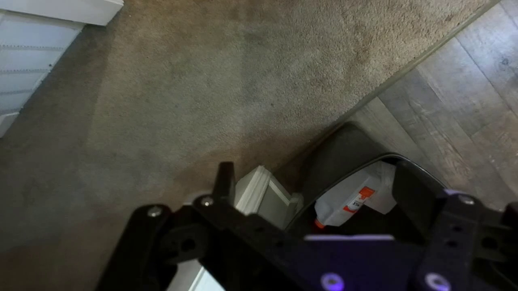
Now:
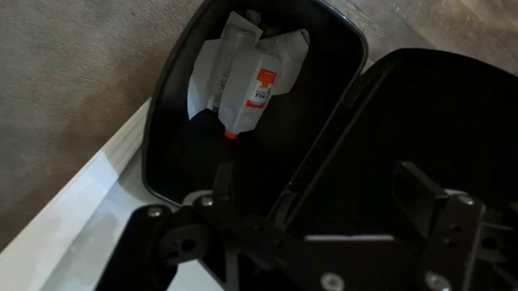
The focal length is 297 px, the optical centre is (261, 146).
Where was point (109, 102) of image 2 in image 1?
[227, 159]
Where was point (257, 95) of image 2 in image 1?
[354, 203]
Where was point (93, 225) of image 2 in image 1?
hidden
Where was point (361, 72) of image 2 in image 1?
hidden
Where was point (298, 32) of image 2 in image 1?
hidden
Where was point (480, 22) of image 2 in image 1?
out of view
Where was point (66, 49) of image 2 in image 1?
[214, 115]
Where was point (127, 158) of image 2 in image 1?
hidden
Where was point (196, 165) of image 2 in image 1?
hidden
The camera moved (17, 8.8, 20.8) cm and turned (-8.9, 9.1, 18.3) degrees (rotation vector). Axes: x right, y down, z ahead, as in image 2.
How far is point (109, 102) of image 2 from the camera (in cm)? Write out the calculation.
In image 1: (227, 159)
Lens distortion: small
Without the rotation = (227, 159) rotated by (8.9, -9.1, -18.3) degrees = (177, 131)
Parallax in x = 177 − 109 = 68 px
Pixels from centre = 177 − 261 = -84 px
Depth = (focal length × move right − pixels from centre × move ahead) ÷ parallax = (297 × 17 − (-84) × 20.8) ÷ 68 = (5049 − (-1747.2)) ÷ 68 = 6796.2 ÷ 68 = 99.9 cm
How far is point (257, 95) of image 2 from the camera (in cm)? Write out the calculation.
In image 1: (354, 203)
Lens distortion: small
Without the rotation = (354, 203) rotated by (8.9, -9.1, -18.3) degrees = (310, 132)
Parallax in x = 310 − 257 = 53 px
Pixels from centre = 310 − 261 = 49 px
Depth = (focal length × move right − pixels from centre × move ahead) ÷ parallax = (297 × 17 − 49 × 20.8) ÷ 53 = (5049 − 1019.2) ÷ 53 = 4029.8 ÷ 53 = 76.0 cm
